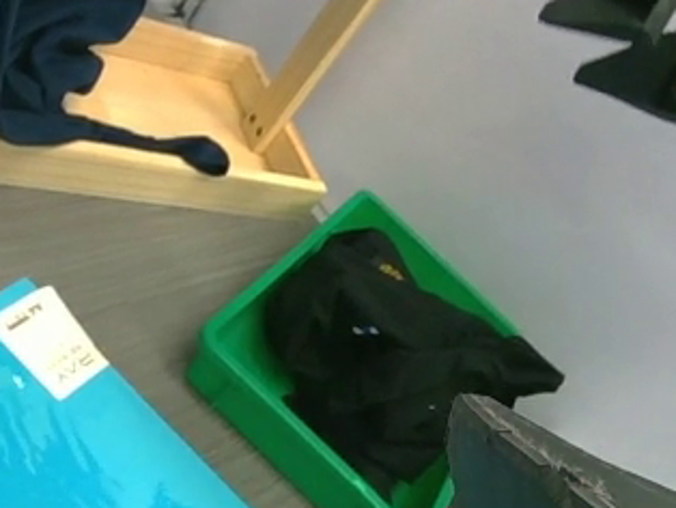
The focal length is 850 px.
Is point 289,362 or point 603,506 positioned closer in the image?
point 603,506

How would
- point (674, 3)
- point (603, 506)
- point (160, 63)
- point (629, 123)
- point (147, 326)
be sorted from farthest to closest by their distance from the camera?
point (160, 63), point (629, 123), point (147, 326), point (674, 3), point (603, 506)

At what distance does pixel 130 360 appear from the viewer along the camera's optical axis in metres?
0.676

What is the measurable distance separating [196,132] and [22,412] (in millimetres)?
463

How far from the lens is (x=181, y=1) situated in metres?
1.160

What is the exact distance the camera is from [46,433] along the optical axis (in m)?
0.554

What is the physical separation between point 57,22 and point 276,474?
0.436 meters

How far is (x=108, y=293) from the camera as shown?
27.92 inches

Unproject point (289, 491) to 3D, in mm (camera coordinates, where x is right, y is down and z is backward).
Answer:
(-40, 196, -688)

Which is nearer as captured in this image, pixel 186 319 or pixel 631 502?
pixel 631 502

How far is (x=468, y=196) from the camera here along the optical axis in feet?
3.248

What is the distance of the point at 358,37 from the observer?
1.036 metres

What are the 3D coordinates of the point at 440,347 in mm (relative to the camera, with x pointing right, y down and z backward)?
(84, 79, -715)

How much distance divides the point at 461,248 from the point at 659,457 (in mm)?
307

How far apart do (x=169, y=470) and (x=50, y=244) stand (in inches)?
9.16

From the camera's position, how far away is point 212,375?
0.675 m

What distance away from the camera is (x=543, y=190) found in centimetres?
94.1

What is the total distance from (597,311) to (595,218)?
99mm

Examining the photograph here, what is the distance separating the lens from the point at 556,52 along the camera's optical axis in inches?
35.79

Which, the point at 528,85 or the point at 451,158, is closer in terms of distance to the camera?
the point at 528,85

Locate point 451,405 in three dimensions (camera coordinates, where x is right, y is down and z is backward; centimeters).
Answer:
(9.3, 12.7, -71.1)

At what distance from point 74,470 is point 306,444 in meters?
0.189

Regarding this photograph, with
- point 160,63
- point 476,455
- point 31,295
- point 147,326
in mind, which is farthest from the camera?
point 160,63
